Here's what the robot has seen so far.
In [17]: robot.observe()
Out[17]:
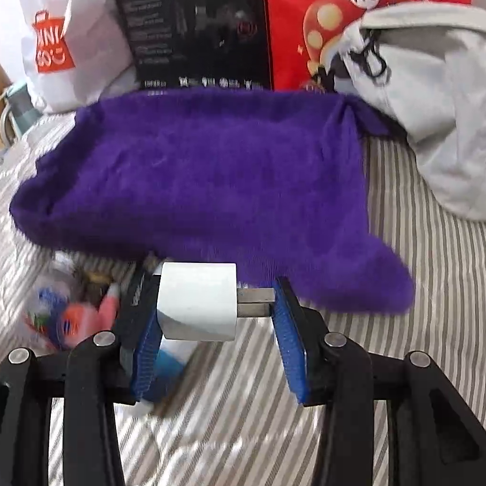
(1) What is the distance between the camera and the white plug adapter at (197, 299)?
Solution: 9.8cm.
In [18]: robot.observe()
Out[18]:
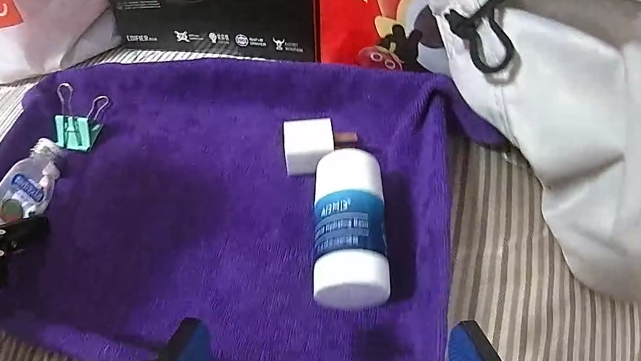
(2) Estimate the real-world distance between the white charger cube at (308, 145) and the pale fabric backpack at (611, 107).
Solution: 16.2cm.
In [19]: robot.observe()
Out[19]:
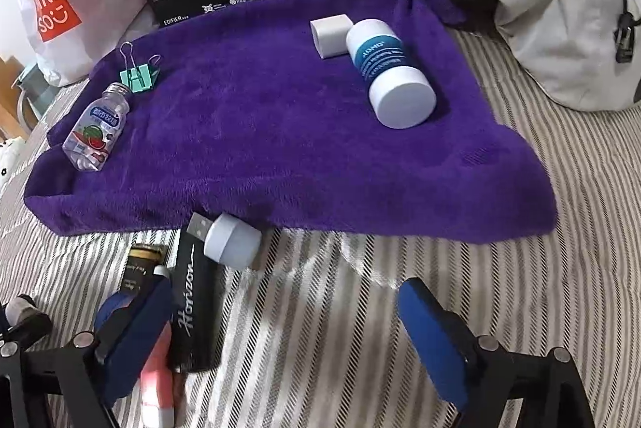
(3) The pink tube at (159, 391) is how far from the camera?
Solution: 11.2cm.
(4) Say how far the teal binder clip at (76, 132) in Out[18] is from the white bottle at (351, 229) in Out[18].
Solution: 23.1cm.
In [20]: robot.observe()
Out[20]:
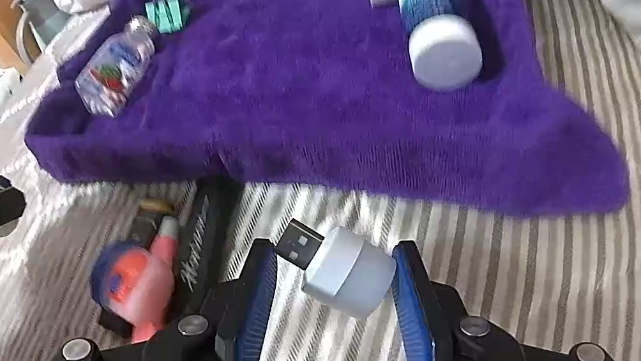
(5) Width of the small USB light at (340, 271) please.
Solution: 2.2cm.
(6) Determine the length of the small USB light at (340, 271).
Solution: 3.5cm.
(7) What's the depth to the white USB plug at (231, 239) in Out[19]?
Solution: 13.1cm.
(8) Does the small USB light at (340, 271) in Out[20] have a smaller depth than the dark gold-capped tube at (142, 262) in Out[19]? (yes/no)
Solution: Yes.
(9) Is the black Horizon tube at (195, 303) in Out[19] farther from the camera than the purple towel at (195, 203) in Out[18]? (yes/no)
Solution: No.
